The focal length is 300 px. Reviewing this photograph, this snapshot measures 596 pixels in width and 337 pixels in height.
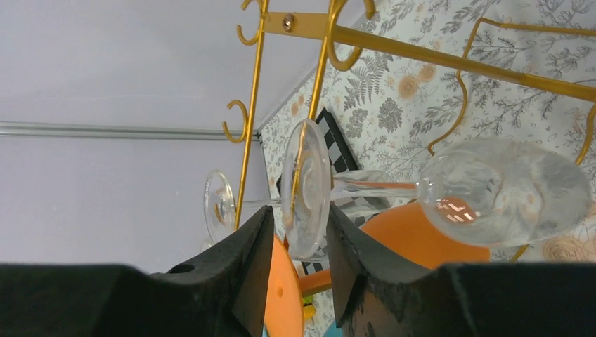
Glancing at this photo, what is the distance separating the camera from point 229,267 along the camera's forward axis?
7.3 cm

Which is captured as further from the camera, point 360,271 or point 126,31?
point 126,31

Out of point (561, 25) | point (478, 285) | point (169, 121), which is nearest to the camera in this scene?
point (478, 285)

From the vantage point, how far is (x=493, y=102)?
15.45 inches

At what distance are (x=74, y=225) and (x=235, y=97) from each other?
0.55 meters

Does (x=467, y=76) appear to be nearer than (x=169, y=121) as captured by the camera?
Yes

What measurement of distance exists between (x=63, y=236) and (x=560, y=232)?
1010mm

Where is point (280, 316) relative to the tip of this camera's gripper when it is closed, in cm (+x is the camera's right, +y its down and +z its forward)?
(-1.2, 7.2, 3.8)

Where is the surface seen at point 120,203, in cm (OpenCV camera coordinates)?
(-51.6, 9.1, 86.4)

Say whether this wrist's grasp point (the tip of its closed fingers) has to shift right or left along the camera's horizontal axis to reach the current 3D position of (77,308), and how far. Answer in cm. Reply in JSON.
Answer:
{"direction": "left", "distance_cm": 2.2}

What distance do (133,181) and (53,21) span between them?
48.8 cm

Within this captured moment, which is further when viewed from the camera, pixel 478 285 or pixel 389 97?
pixel 389 97

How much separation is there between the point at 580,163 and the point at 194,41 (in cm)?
63.7

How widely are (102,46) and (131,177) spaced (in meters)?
0.43

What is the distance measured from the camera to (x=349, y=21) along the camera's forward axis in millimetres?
621

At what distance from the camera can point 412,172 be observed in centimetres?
50.6

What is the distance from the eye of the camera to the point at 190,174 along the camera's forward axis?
3.228 ft

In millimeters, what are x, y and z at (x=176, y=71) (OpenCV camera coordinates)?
(-285, -229, 690)

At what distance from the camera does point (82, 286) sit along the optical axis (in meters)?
0.03

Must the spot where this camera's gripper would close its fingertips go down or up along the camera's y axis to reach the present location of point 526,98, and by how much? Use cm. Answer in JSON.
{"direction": "up", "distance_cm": 10.6}

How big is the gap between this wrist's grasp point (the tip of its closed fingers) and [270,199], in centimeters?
81.6

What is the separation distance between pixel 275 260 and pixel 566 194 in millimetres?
312

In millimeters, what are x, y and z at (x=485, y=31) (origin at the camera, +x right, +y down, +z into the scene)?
(245, -187, 399)

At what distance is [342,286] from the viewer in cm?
8.8

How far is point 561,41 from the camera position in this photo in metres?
0.33

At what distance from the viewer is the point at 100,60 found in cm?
61.0

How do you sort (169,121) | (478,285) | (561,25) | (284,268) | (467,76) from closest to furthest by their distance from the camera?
(478,285) < (284,268) < (561,25) < (467,76) < (169,121)
